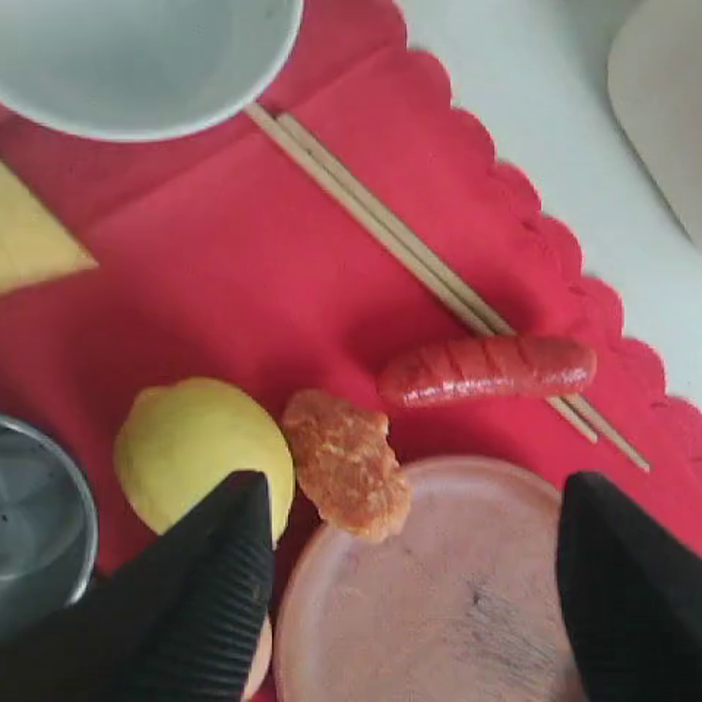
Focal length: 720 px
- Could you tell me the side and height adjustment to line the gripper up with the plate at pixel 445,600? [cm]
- Right 1 centimeter, down 15 centimeters.
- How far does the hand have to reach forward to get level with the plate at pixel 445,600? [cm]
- 15 centimeters.
